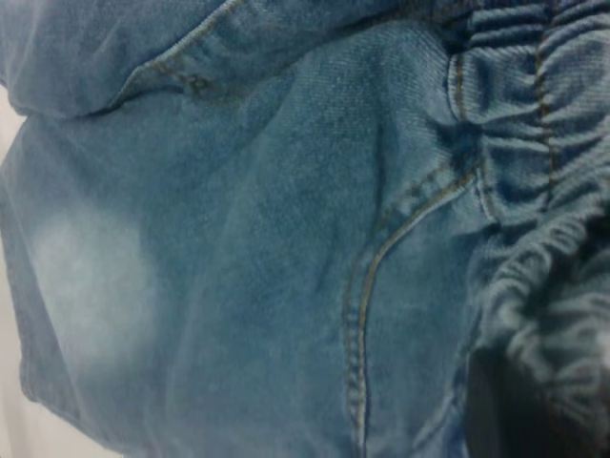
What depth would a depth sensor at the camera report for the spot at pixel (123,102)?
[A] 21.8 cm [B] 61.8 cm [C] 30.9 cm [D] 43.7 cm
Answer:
C
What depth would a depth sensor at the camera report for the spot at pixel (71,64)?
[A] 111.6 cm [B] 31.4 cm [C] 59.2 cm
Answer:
B
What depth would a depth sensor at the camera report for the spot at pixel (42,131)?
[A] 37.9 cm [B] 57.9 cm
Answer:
A
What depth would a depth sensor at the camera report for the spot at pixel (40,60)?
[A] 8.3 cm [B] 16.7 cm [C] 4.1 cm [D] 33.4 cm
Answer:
D
